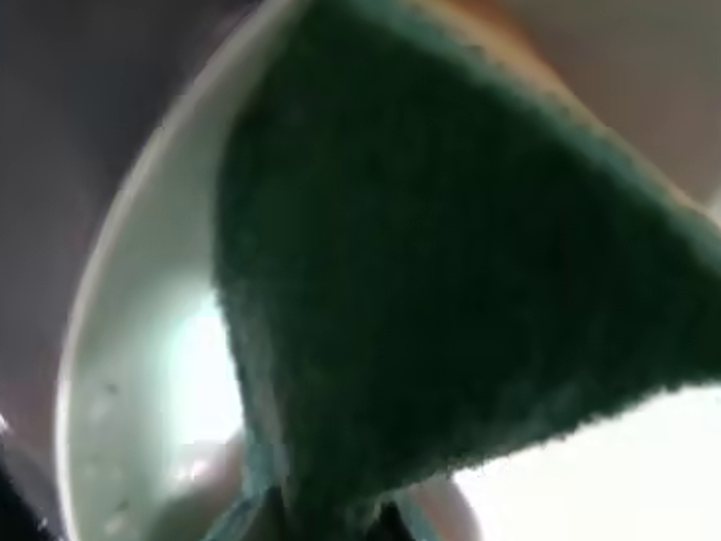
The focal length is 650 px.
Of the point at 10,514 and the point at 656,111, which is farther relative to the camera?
the point at 10,514

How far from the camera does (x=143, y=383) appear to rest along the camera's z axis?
104 mm

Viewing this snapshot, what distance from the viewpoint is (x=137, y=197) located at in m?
0.095

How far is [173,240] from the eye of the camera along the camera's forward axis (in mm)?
96

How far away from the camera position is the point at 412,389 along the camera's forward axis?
0.255 ft

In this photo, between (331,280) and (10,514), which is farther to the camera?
(10,514)

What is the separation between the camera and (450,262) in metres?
0.077

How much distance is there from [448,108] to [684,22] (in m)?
0.031

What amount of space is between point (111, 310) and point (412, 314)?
0.052 metres

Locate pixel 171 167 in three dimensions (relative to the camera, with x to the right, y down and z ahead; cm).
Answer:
(-2.8, -1.5, 9.3)

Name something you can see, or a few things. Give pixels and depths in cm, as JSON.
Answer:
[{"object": "sponge", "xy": [440, 276], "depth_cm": 7.7}, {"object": "plate", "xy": [133, 403], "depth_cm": 10.5}]

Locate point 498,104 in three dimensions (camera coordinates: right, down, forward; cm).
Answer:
(1.6, -1.9, 7.7)

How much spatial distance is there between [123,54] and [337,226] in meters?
0.041

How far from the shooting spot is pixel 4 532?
4.70 inches

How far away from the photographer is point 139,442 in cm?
10.7

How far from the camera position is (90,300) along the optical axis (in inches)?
4.00
